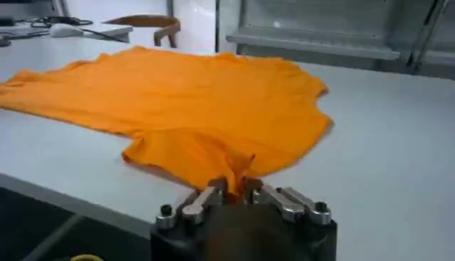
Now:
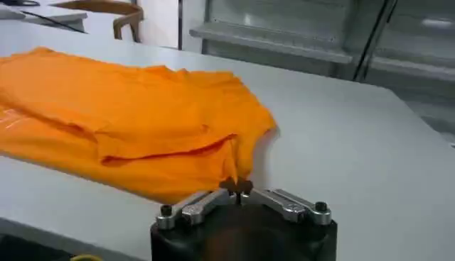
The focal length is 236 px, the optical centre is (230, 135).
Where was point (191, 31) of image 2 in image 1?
[228, 37]
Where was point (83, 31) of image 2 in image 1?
[130, 43]
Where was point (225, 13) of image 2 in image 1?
[259, 18]
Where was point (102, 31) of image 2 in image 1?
[144, 43]
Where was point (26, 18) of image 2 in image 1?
[85, 35]
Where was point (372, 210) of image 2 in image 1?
out of view
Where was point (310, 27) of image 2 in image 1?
[349, 25]
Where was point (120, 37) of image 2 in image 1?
[160, 48]
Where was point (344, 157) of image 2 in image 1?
[422, 152]
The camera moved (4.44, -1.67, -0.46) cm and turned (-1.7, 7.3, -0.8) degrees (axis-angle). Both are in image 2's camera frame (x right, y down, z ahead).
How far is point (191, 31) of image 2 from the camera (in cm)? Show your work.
In image 1: (228, 37)
Lens distortion: small
Corrected for the turn = (228, 37) rotated by (1.7, -7.3, 0.8) degrees = (199, 28)
Disparity in x = 199 - 191 = 8 px, too small to triangulate
Depth ≈ 133.6 cm
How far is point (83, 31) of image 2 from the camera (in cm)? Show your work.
In image 1: (130, 43)
Lens distortion: small
Corrected for the turn = (130, 43) rotated by (1.7, -7.3, 0.8) degrees = (92, 27)
Disparity in x = 92 - 83 = 9 px, too small to triangulate
Depth ≈ 108.0 cm
